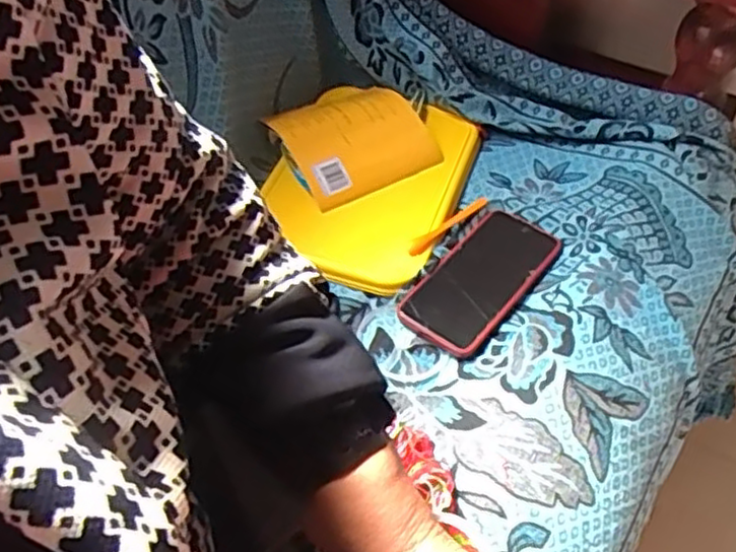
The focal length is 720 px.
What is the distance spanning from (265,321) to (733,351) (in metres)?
0.62

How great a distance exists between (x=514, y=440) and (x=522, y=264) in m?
0.43

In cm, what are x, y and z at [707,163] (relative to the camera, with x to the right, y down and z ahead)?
(34.5, -11.4, 71.9)

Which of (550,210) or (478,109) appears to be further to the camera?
(478,109)

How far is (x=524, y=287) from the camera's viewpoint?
638 millimetres

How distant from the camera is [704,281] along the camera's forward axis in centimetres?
66.9

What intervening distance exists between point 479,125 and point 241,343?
0.52 meters

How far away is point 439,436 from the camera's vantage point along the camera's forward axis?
1.793 feet

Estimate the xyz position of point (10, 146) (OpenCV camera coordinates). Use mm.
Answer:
(-97, -35, 198)

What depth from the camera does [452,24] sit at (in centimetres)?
79.4

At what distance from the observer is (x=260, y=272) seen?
1.120ft

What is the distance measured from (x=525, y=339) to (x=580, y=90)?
0.32 meters

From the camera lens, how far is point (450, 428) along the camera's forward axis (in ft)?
1.80

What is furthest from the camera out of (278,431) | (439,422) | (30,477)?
(439,422)

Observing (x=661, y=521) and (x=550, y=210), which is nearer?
(x=550, y=210)

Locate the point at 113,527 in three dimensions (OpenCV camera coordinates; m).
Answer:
(-0.056, 0.056, 0.161)

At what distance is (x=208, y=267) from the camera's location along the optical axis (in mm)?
335

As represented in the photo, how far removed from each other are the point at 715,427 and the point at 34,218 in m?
1.06

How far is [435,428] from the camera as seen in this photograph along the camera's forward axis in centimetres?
55.4

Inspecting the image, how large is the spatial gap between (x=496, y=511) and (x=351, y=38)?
531 millimetres

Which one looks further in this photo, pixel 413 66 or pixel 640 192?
pixel 413 66

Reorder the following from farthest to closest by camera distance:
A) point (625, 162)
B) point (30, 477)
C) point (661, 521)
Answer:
point (661, 521), point (625, 162), point (30, 477)

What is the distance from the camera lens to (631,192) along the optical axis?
69.1 cm
